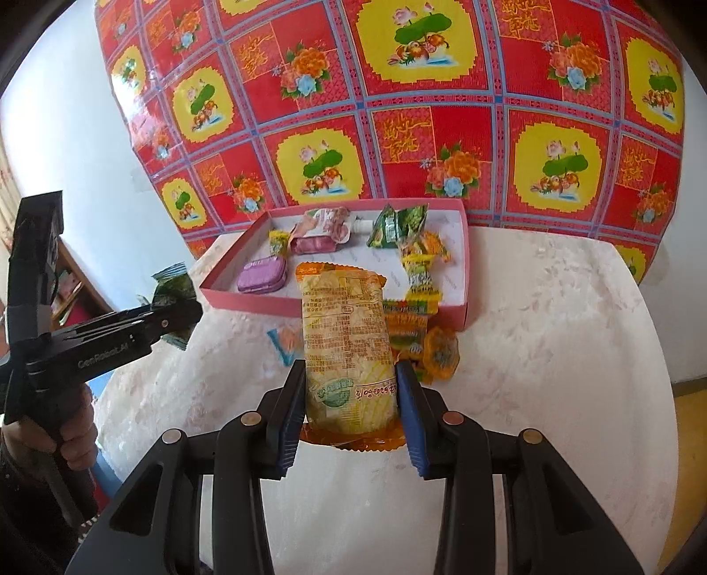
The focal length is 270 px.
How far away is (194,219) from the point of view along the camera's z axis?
1.460 feet

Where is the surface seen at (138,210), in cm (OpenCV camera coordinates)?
(-53.5, -21.3, 49.4)

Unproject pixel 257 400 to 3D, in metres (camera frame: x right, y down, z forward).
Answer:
(-0.080, 0.086, 0.204)

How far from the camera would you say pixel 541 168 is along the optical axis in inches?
8.86

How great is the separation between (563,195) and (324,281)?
0.300m

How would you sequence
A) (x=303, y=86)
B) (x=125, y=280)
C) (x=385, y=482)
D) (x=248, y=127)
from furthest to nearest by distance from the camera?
(x=125, y=280) → (x=248, y=127) → (x=303, y=86) → (x=385, y=482)

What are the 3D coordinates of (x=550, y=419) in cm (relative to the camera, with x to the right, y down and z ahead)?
(13.5, 8.4, 13.7)

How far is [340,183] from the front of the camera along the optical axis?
0.330 metres

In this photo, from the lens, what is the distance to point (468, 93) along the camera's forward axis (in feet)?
0.653

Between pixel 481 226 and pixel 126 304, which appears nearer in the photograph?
pixel 481 226

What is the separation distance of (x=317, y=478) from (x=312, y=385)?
9.8 centimetres

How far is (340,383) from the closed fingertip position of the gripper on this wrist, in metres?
0.025

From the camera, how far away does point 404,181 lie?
30.2cm

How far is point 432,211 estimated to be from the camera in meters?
0.314

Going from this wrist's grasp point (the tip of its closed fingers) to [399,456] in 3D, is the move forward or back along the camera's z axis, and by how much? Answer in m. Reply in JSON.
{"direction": "forward", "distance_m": 0.023}

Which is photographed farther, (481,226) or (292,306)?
(481,226)

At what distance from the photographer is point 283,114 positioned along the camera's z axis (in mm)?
271

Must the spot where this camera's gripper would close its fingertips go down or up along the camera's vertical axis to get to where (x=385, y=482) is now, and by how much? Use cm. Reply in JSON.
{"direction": "down", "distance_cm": 8.1}

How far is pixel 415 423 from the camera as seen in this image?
7.8cm

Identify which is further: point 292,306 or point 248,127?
point 248,127

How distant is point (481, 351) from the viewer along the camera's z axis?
19.2 cm

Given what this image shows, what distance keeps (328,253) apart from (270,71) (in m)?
0.242

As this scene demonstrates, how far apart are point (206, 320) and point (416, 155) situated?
311 millimetres

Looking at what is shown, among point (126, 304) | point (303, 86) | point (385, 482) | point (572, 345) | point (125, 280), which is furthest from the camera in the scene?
point (126, 304)

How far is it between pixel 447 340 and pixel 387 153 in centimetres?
22.0

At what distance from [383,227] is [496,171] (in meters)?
0.149

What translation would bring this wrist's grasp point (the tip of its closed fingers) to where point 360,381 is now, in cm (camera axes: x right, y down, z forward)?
(0.2, -0.3, -2.4)
